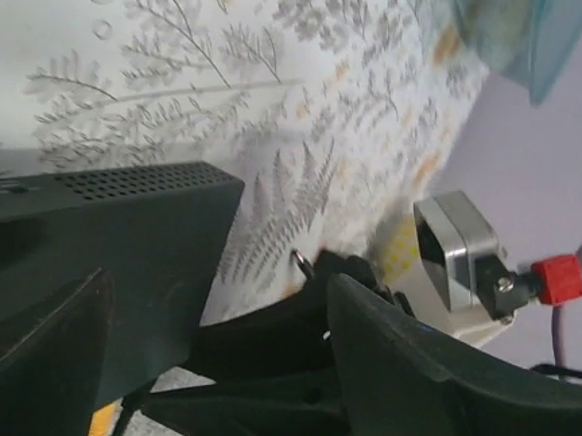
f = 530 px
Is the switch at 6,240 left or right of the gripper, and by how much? Left 5.7 centimeters
